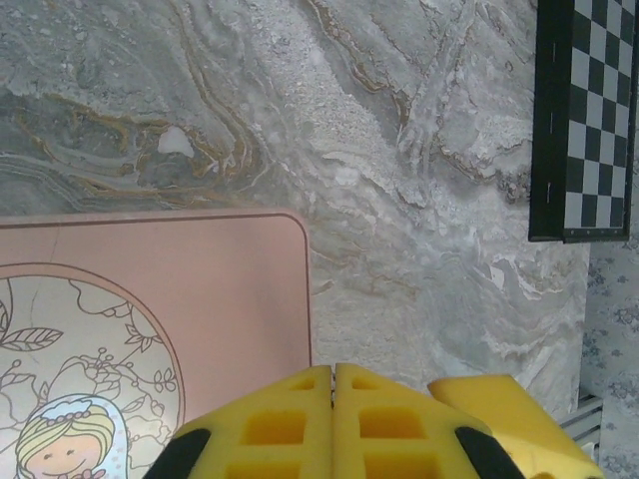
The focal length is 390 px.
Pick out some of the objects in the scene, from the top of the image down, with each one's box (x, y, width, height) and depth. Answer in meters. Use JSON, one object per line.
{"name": "black white checkerboard", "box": [530, 0, 107, 241], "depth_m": 0.447}
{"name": "pink placemat", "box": [0, 211, 311, 268], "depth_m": 0.153}
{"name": "yellow block", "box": [428, 375, 176, 104], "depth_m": 0.089}

